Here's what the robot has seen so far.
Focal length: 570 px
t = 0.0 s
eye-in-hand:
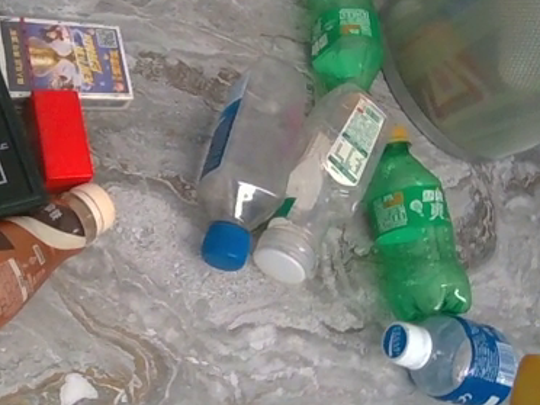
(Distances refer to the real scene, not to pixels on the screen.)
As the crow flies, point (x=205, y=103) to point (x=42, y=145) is 5.9 inches.
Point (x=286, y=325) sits 16.4 inches from the camera.
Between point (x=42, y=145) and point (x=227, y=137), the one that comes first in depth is point (x=42, y=145).
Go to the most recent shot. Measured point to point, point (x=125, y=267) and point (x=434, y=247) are 9.3 inches apart.
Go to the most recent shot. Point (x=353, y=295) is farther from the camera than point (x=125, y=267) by 3.8 inches.
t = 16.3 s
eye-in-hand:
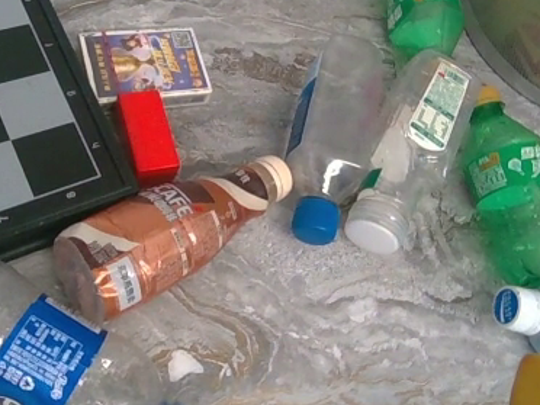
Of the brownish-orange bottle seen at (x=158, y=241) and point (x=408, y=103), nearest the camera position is the brownish-orange bottle seen at (x=158, y=241).
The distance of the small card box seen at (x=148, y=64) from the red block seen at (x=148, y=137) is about 2.7 inches.
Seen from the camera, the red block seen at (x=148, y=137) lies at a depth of 14.5 inches.
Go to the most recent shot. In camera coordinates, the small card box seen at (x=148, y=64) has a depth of 15.9 inches.
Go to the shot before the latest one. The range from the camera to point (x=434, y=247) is 17.8 inches.
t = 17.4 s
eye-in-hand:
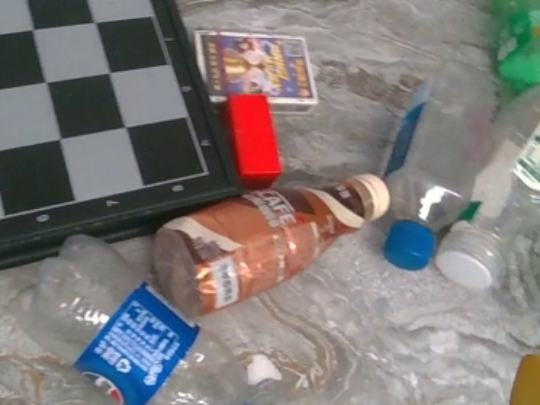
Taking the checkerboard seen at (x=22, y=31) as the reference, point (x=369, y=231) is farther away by 3.1 inches.
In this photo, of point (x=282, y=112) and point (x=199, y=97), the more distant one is point (x=282, y=112).
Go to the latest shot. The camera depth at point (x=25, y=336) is 12.6 inches.
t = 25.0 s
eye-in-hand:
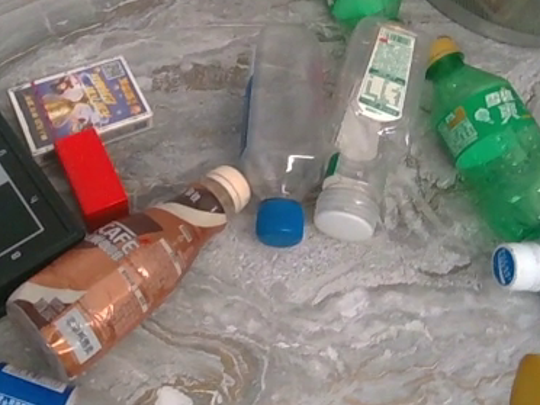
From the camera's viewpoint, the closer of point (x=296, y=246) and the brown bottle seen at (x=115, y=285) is the brown bottle seen at (x=115, y=285).
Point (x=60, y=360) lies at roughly 11.1 inches from the camera.
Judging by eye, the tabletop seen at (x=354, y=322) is 14.9 inches from the camera.
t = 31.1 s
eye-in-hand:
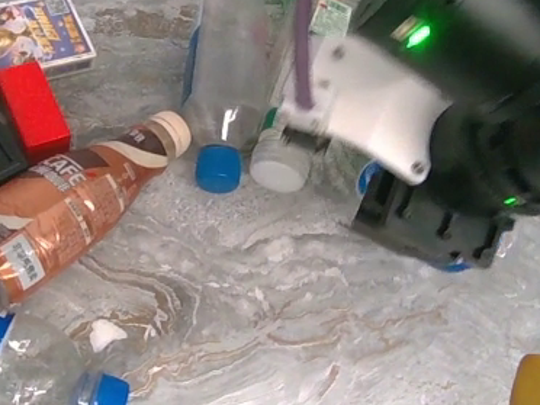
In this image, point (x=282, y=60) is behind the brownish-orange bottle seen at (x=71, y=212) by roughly 4.3 inches.
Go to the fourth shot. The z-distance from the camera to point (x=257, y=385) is 13.8 inches.
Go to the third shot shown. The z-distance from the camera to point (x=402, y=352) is 15.5 inches.
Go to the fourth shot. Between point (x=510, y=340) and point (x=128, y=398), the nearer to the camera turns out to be point (x=128, y=398).
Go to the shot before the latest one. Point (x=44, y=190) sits 13.2 inches from the camera.
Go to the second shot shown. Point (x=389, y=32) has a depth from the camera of 20.1 inches.
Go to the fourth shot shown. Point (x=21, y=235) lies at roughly 12.6 inches from the camera.
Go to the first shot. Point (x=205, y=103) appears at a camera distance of 17.5 inches.
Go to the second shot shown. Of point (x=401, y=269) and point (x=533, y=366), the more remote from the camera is point (x=401, y=269).
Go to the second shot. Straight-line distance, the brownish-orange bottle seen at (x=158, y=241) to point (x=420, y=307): 8.3 inches.
